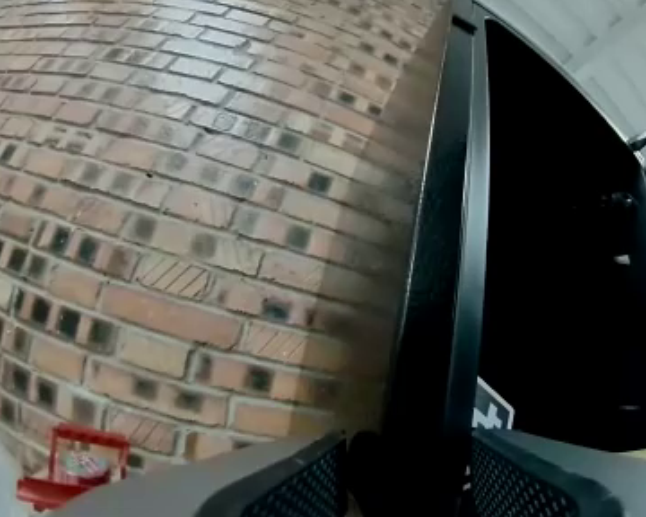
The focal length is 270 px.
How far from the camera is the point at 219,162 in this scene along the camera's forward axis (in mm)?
490

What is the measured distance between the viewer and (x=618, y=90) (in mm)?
1035

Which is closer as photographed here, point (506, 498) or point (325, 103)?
point (506, 498)

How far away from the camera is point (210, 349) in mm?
402

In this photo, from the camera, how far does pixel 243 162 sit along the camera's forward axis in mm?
496

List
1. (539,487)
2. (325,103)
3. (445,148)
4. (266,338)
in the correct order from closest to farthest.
(539,487) → (445,148) → (266,338) → (325,103)

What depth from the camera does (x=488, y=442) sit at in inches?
2.82

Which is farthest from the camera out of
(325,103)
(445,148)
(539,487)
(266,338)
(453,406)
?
(325,103)

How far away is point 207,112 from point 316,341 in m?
0.477

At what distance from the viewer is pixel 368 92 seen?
0.601 meters

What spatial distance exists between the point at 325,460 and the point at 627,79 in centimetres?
257.8

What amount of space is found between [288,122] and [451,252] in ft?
1.732

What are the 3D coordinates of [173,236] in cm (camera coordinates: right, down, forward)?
(-24.2, -3.8, 44.2)

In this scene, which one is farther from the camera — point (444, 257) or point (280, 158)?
point (280, 158)

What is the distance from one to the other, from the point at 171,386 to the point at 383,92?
2.388ft

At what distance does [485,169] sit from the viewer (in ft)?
0.381

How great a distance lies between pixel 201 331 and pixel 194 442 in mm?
167

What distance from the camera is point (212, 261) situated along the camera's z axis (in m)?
0.440

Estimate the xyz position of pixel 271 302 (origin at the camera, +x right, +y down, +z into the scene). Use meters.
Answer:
(-0.081, 0.067, 0.434)

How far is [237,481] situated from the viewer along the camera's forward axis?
6.7 cm

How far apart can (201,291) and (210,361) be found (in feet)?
0.344

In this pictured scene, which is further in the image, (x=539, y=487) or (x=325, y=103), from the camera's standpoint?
(x=325, y=103)

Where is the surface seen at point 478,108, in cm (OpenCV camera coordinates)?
(7.7, -8.4, 12.1)
